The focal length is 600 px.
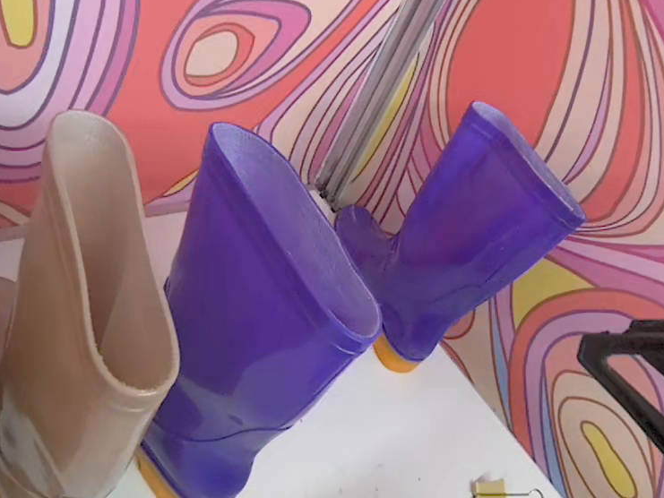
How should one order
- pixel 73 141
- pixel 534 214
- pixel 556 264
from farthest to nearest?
1. pixel 556 264
2. pixel 534 214
3. pixel 73 141

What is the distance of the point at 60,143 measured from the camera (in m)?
0.313

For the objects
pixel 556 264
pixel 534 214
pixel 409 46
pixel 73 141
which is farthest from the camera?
pixel 409 46

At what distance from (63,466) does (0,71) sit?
363 mm

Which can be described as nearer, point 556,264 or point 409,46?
point 556,264

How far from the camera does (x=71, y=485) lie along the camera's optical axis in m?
0.317

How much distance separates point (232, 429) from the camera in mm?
384

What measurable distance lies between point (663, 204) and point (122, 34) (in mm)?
558

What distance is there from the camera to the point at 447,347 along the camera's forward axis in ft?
2.780

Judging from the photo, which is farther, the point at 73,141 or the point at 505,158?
the point at 505,158

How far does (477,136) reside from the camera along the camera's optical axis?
619 millimetres

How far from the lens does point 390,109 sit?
0.855m

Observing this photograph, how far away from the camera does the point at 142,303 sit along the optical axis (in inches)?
10.70

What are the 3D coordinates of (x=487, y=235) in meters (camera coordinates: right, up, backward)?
(0.156, 0.012, -0.599)

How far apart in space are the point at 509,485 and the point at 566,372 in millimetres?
150

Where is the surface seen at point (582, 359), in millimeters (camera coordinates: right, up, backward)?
(137, -57, -322)

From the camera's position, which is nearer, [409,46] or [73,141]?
[73,141]

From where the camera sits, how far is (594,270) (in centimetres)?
67.4

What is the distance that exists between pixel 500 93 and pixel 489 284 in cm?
24.5

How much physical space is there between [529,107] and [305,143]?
1.017 ft

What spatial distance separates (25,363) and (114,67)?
0.353 m

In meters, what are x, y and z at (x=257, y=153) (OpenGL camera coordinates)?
(-0.046, 0.055, -0.381)

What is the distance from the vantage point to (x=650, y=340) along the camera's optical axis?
30.7 cm
